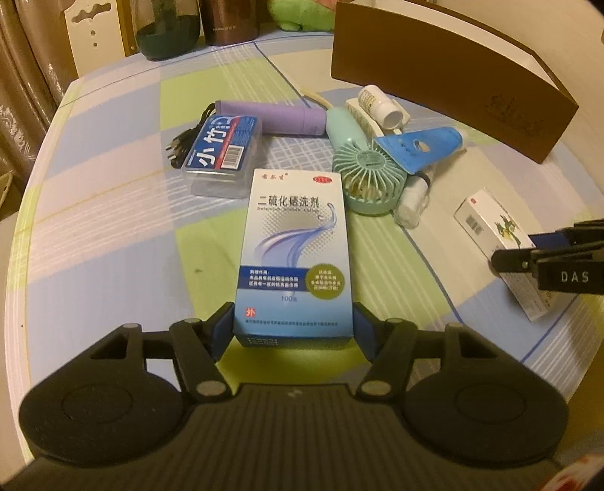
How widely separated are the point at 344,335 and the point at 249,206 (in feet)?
0.315

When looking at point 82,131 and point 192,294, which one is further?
point 82,131

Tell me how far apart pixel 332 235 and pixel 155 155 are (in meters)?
0.212

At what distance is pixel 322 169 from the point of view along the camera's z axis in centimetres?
25.4

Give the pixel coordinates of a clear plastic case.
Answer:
(223, 151)

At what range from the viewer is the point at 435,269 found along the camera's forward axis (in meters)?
0.203

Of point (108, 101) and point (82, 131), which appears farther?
point (108, 101)

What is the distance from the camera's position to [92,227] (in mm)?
214

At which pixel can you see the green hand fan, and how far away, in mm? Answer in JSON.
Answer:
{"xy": [368, 178], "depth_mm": 208}

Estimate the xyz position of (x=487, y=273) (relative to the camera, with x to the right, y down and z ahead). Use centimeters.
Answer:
(16.6, 2.9, 20.0)

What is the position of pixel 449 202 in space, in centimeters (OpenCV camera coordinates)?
(14.7, -3.6, 23.7)

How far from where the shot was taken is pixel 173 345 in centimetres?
8.2

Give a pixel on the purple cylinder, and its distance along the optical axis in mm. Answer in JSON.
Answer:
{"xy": [279, 119], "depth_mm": 259}

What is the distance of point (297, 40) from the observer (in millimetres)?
426

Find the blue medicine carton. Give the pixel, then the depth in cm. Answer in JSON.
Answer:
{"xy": [295, 246], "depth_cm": 16.0}

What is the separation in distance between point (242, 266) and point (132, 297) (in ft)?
0.335

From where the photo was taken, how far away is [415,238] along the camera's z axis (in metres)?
0.217

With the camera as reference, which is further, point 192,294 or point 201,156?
point 201,156

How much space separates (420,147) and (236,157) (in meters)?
0.163

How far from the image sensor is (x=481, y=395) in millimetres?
49

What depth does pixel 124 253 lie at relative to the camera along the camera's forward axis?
202mm
